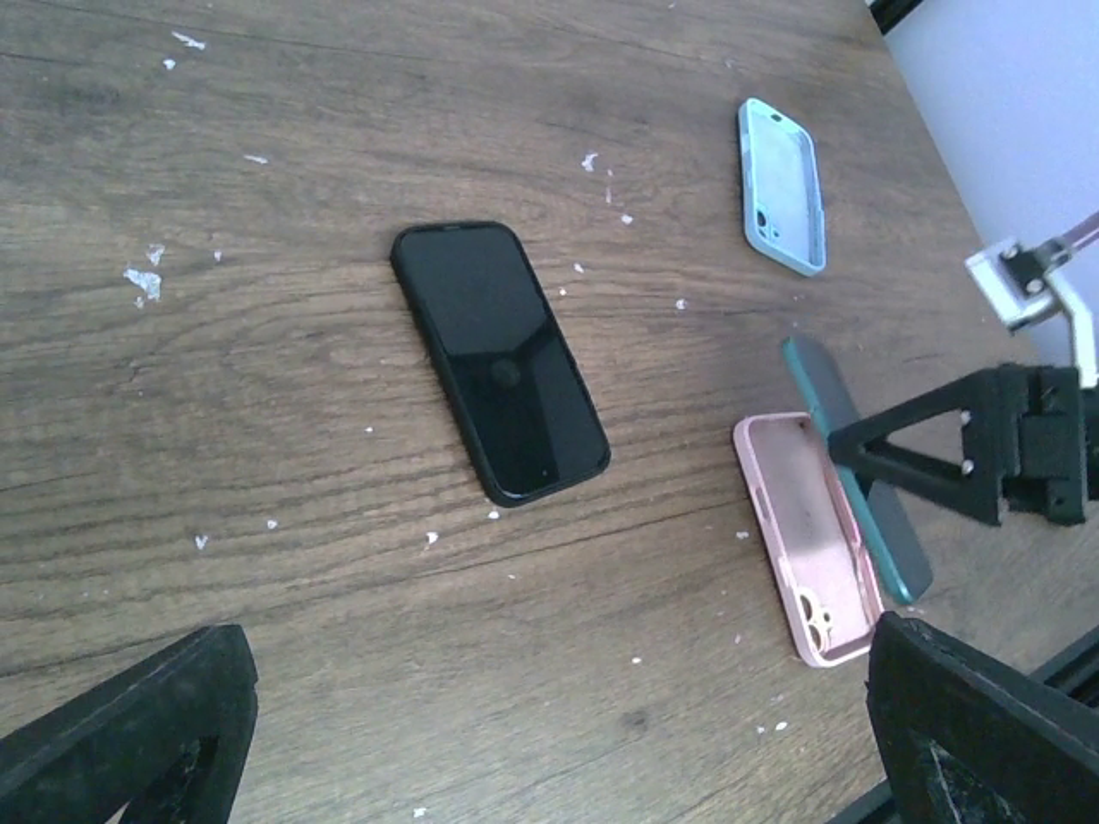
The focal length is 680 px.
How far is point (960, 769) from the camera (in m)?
0.08
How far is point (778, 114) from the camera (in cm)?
56.1
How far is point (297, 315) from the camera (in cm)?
31.0
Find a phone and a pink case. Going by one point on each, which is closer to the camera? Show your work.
Phone: at (512, 385), depth ≈ 34.2 cm
Pink case: at (821, 565), depth ≈ 42.0 cm
Depths: 34.2 < 42.0
Answer: phone
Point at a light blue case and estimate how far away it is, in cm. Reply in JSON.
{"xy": [783, 210], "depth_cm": 52.8}
